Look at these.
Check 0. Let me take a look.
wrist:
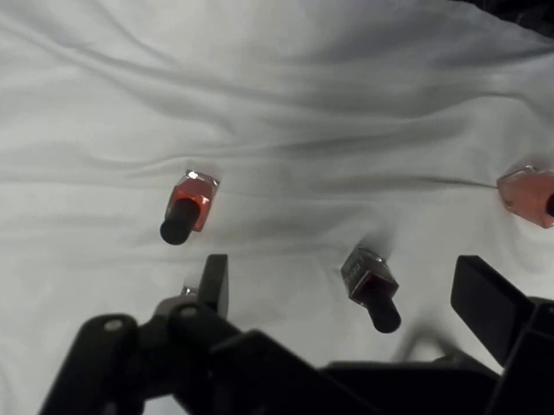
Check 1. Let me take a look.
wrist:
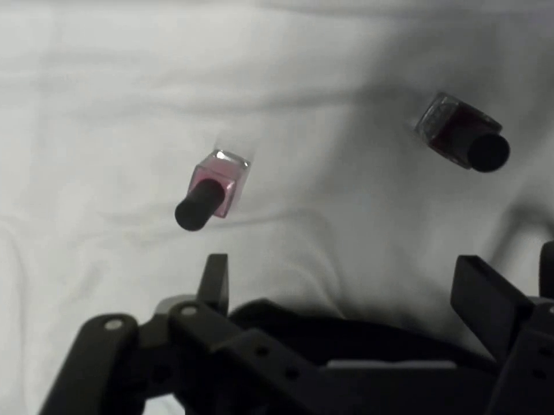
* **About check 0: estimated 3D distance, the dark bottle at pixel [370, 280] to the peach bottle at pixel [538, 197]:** 120 millimetres
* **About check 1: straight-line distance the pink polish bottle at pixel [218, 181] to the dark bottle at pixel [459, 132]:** 132 millimetres
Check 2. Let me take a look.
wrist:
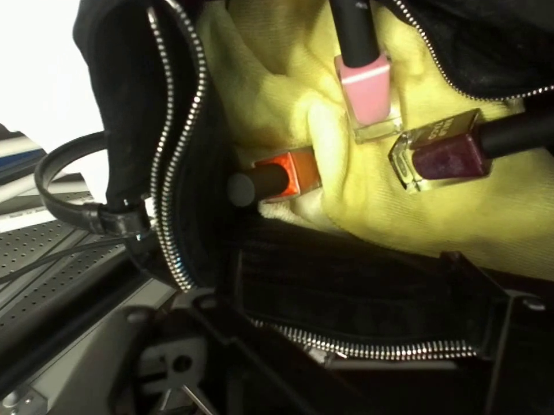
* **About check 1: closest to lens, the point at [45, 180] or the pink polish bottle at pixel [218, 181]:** the pink polish bottle at pixel [218, 181]
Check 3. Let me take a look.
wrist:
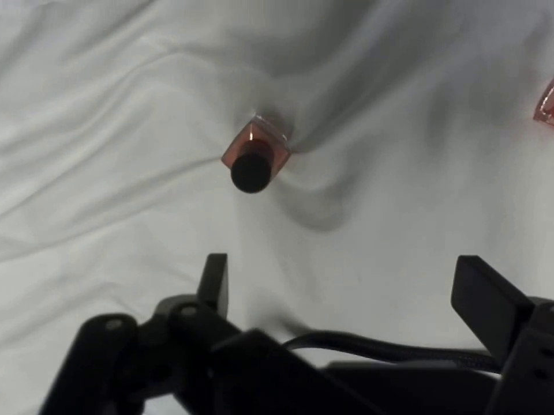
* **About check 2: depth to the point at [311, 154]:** 248 millimetres
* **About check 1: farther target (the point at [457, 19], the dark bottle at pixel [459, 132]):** the point at [457, 19]
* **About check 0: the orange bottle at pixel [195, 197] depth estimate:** 282 millimetres
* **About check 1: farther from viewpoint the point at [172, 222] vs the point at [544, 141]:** the point at [172, 222]
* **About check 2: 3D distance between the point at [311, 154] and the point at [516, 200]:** 108 millimetres
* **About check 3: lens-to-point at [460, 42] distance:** 223 millimetres
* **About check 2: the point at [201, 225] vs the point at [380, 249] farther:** the point at [380, 249]
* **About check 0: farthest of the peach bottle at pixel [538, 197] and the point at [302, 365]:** the peach bottle at pixel [538, 197]
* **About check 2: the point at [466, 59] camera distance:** 194 millimetres
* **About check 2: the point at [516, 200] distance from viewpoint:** 215 millimetres
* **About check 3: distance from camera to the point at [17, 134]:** 256 millimetres
